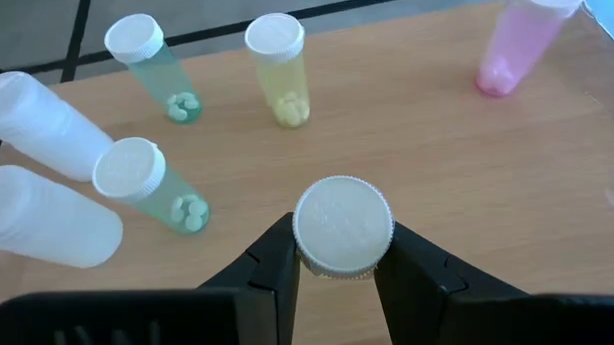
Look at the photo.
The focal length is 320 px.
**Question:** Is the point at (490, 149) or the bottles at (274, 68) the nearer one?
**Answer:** The bottles at (274, 68)

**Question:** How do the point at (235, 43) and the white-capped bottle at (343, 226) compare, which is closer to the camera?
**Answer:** The white-capped bottle at (343, 226)

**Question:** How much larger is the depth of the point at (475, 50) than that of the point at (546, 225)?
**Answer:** 5.0 centimeters

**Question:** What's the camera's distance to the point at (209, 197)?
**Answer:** 18.1 centimeters

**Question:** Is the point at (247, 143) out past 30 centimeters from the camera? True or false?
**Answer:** False

